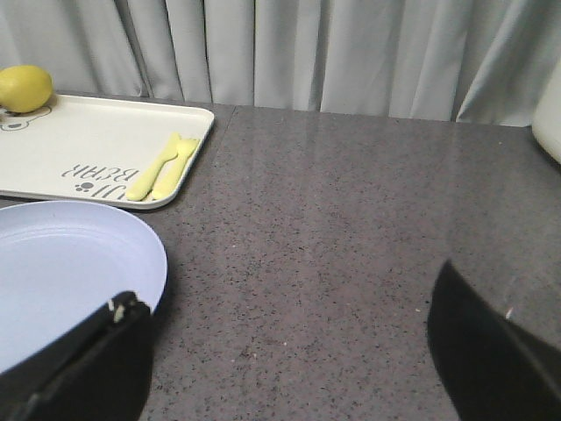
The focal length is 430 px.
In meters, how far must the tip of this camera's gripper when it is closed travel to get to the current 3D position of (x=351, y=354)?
0.241

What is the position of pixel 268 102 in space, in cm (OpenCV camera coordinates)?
(-1.5, -16.6, 73.0)

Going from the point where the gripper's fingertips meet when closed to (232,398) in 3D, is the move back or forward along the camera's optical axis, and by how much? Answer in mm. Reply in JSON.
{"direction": "forward", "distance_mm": 184}

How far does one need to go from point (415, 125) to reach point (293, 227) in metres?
0.347

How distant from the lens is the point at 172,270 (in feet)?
1.312

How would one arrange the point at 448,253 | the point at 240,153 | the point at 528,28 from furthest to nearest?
the point at 528,28, the point at 240,153, the point at 448,253

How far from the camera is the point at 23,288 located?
1.212 ft

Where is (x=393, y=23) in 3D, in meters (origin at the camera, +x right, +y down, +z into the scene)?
(0.167, -0.257, 0.630)

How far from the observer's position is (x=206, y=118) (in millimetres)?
658

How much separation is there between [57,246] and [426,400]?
1.126ft

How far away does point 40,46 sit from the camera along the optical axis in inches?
27.96

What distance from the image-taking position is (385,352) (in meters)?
0.338

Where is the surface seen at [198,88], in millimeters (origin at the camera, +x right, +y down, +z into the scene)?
(-132, -188, 724)

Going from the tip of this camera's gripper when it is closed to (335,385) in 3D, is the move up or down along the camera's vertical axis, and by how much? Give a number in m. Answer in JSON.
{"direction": "down", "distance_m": 0.101}

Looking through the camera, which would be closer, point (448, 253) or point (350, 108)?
point (448, 253)

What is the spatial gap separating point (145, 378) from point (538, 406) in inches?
3.49

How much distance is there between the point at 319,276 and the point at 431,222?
6.40 inches

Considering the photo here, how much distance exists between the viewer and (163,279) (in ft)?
1.131

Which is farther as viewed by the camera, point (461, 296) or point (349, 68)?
point (349, 68)

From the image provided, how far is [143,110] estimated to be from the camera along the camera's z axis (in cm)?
67.4

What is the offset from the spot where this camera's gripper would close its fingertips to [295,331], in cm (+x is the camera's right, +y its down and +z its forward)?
(1.2, 7.4, 23.2)

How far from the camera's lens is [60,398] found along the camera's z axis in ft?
0.246

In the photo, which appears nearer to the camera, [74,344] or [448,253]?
[74,344]

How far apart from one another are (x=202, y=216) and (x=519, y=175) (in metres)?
0.421

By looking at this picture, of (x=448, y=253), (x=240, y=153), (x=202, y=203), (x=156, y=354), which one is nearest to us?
(x=156, y=354)

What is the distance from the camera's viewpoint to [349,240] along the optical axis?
44.8 cm

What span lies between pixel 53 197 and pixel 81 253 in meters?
0.101
